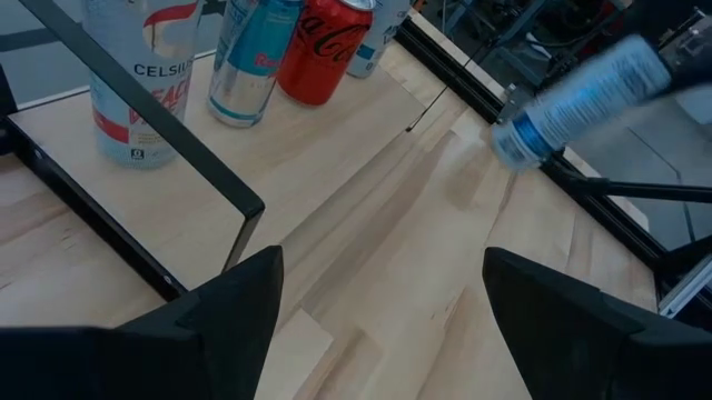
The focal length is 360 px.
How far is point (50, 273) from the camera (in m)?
0.249
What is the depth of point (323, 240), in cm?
37.0
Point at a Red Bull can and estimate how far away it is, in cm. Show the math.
Pixel: (258, 20)
Edge pixels: (218, 45), (279, 67)
Span in the image = √((279 - 218)² + (67 - 45)²) = 65 px
Real span ≈ 4.9 cm
Distance from the camera = focal length · real span / span in the image = 360 · 4.9 / 65 = 27.1 cm
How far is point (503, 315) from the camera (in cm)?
9.6
